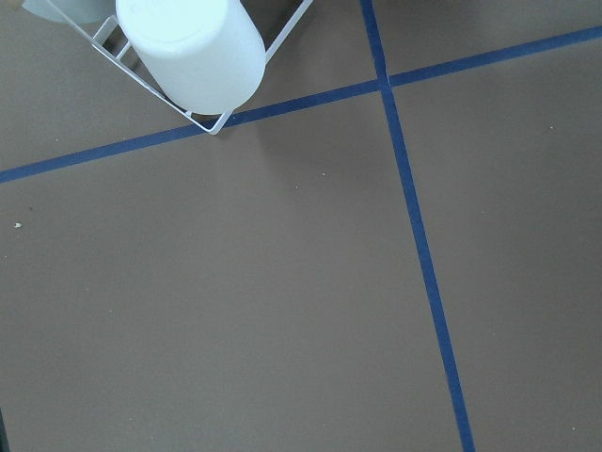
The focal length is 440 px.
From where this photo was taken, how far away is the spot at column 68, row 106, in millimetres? Maybe 390 mm.
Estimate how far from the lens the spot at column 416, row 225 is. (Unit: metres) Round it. 0.37 m from the camera.
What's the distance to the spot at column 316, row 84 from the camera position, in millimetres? Maybe 377 mm.
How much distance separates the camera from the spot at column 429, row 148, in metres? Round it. It's roughly 0.37 m from the lens.
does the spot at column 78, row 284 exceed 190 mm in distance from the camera yes
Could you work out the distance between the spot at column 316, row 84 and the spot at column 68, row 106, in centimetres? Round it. Approximately 22 cm.
